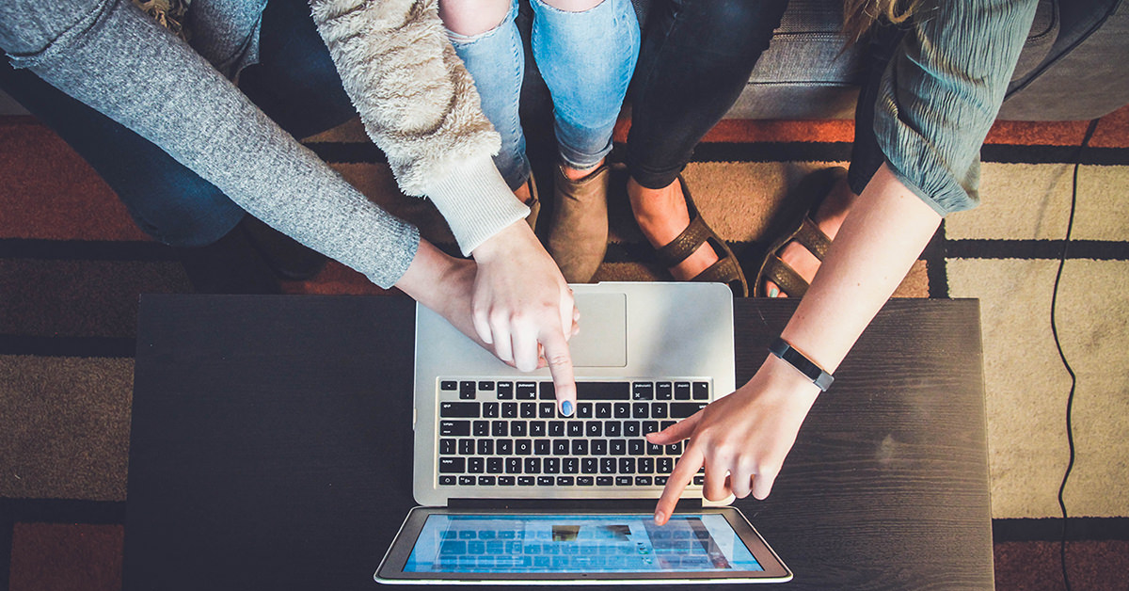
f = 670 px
Tell me how far into the scene the laptop @ (580, 459) sits, measured from the camera.
Answer: 618 mm
The strappy sandal @ (800, 234) nearer to the lens than the laptop keyboard @ (554, 439)? (Y/N)
Answer: N
Does the brown ankle boot @ (580, 224) appear deeper in the image than the white knit cuff @ (475, 201)? (Y/N)
Answer: Y
Tell me the distance from the camera to the spot at pixel (973, 437).
Answer: 614 mm
How far back is the spot at pixel (1009, 305) relative to the spot at pixel (854, 385), as seen by the camera?
Answer: 434 mm
what depth is the spot at pixel (832, 421) at
Answer: 623 mm
If I drew a straight line from the brown ankle boot @ (580, 224) to the white knit cuff @ (475, 201), how long would it be?
Answer: 392 mm
